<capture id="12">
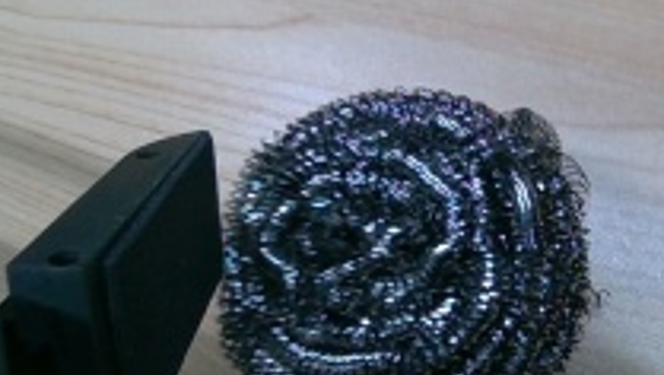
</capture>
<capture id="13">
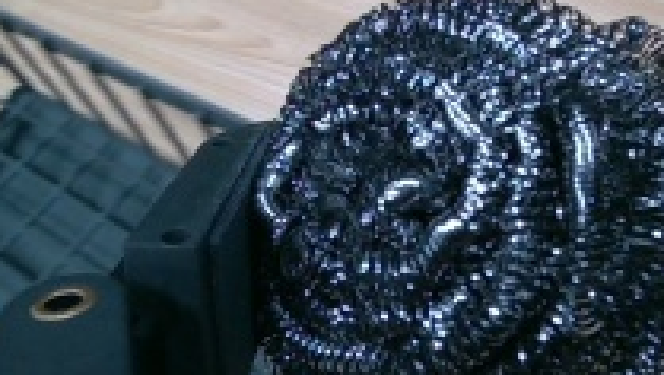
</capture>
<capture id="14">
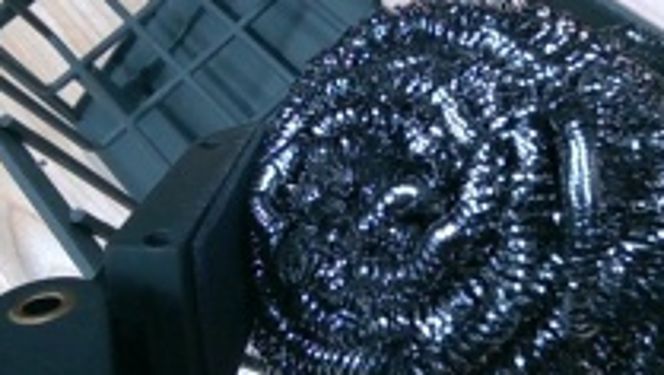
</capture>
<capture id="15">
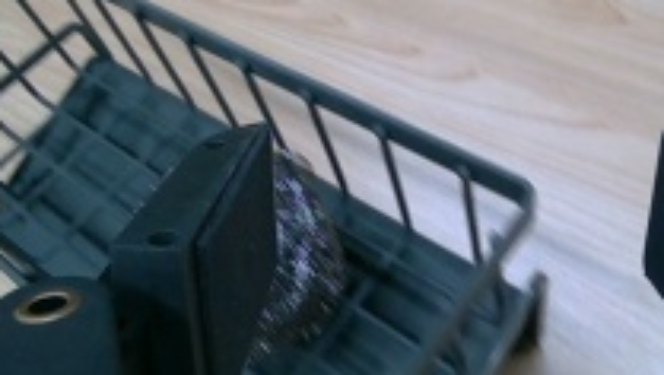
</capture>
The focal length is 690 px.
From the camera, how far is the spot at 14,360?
Maybe 2.5 inches.
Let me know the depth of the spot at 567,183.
The depth is 10.8 inches.
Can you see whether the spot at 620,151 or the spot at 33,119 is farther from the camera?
the spot at 33,119
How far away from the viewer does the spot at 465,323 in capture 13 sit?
Its depth is about 3.0 inches.
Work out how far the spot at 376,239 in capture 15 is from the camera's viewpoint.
Roughly 9.2 inches from the viewpoint.
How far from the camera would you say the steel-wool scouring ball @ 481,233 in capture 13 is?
Depth: 3.0 inches.
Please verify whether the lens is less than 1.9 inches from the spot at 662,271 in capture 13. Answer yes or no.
no
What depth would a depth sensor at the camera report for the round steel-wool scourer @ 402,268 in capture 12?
That's 4.2 inches.
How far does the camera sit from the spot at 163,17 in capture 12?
I'd estimate 7.8 inches.
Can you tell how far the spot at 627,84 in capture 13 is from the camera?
Somewhere near 3.1 inches.
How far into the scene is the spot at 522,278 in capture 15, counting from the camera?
10.1 inches or so.
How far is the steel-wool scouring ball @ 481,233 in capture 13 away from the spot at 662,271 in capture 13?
Looks like 0.8 inches.
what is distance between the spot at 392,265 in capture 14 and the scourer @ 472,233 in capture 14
Approximately 0.4 inches.
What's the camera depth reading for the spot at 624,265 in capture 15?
I'd estimate 9.8 inches.
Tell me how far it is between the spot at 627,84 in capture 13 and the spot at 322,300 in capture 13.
Around 1.8 inches, point to point.
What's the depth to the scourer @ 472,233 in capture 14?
The depth is 3.0 inches.
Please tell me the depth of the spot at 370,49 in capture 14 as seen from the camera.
Approximately 3.6 inches.
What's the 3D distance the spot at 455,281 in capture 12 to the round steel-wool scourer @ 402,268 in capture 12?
Looks like 0.3 inches.
